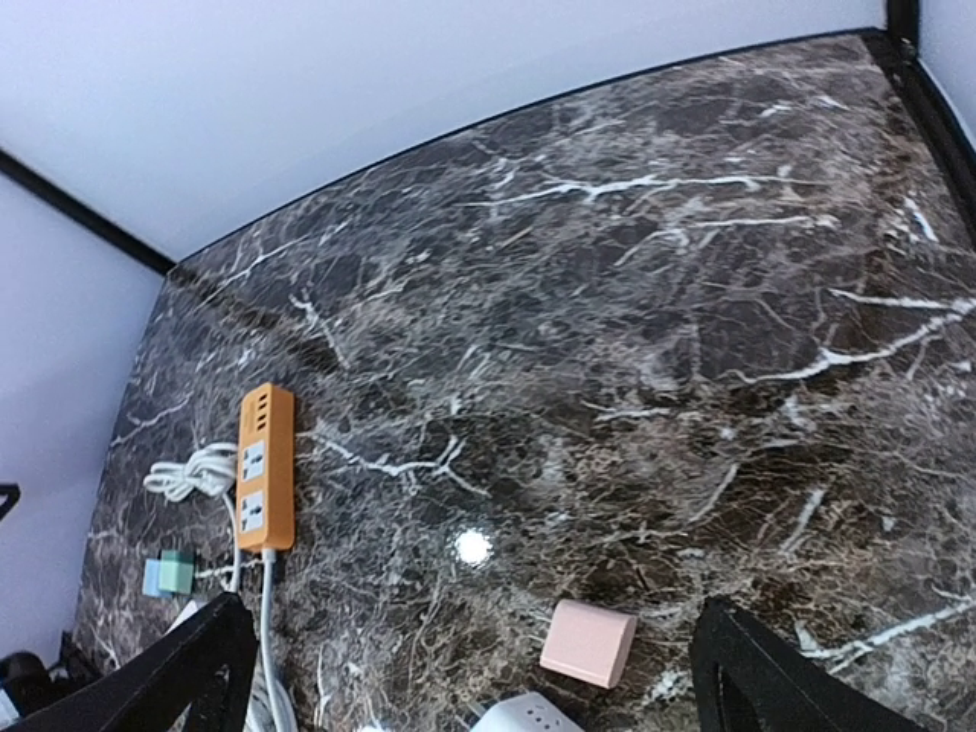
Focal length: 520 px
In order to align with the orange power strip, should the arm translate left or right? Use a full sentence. To line up with the orange power strip, the gripper must shift left.
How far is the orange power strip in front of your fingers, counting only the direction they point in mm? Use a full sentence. The forward offset of the orange power strip from the gripper's fingertips along the approach axis is 307 millimetres.
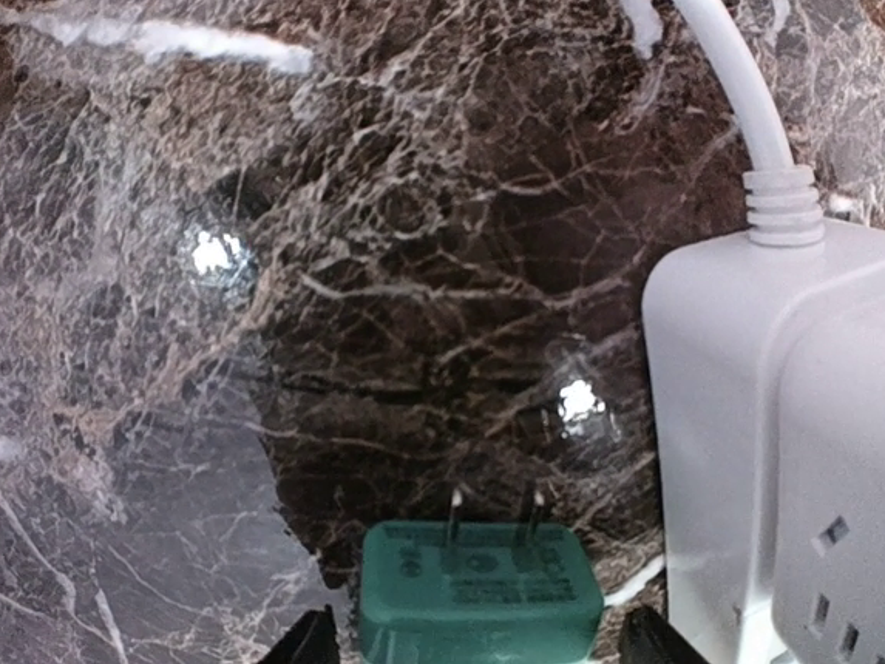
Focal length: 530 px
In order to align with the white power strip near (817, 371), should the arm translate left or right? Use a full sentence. To line up with the white power strip near (817, 371), the gripper must shift right.
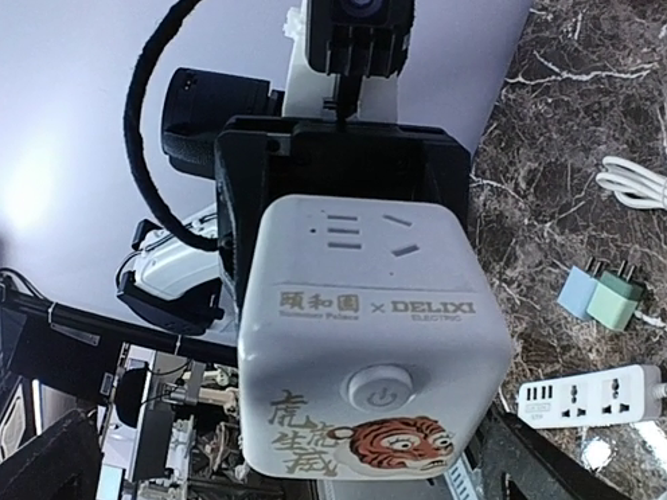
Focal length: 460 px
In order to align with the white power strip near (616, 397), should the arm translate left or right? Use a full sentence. To line up with the white power strip near (616, 397), the gripper must shift right.
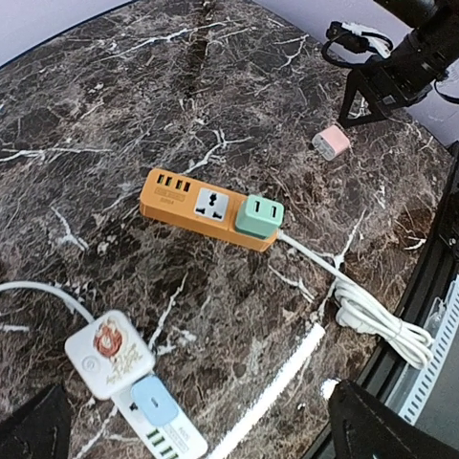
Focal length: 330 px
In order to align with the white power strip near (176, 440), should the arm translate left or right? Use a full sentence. To line up with the white power strip near (176, 440), the gripper must shift left.
